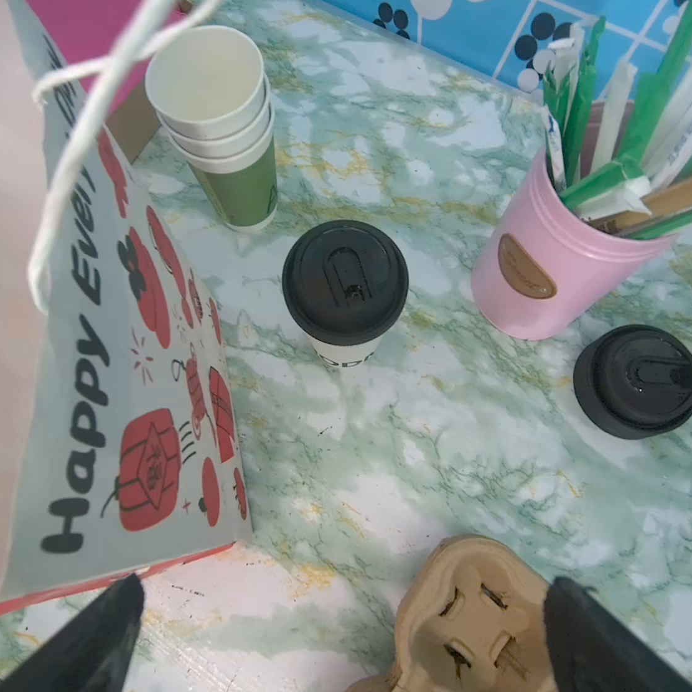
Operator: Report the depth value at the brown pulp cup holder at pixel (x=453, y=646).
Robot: 28.8 centimetres.
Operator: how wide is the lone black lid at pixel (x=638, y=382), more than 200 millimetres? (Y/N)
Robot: N.
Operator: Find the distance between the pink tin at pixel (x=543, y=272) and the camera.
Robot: 29.8 centimetres.
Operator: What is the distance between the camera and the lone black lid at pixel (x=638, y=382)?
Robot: 34.8 centimetres.
